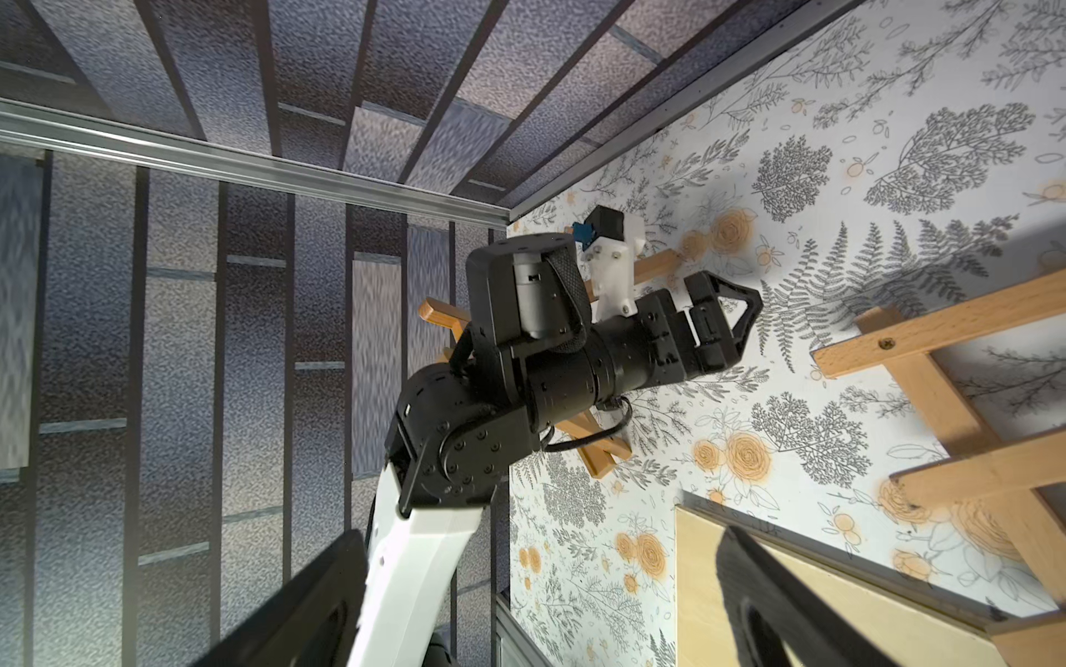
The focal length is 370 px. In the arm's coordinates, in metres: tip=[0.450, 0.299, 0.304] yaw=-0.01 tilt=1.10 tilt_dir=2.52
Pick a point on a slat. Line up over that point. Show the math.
Slat: pixel (853, 355)
Going straight down, the gripper lands at: (912, 439)
Offset right in the image: about -0.016 m
Offset up in the image: about 0.052 m
Image right, in the arm's axes = (cos(yaw), sin(yaw)) = (cos(-0.01), sin(-0.01)) = (1.000, -0.010)
Image up, in the arm's axes = (-sin(yaw), cos(yaw)) = (0.010, 1.000)
Move = offset right * image right + offset up * image up = -0.016 * (1.000, -0.010) + 0.052 * (0.010, 1.000) = (-0.015, 0.052) m
Goal = tip + move = (0.450, 0.299) + (-0.015, 0.052) = (0.435, 0.351) m
Length of the move = sqrt((-0.015)^2 + 0.052^2) = 0.054 m
Lined up already (within 0.02 m)? 0.054 >= 0.02, so no
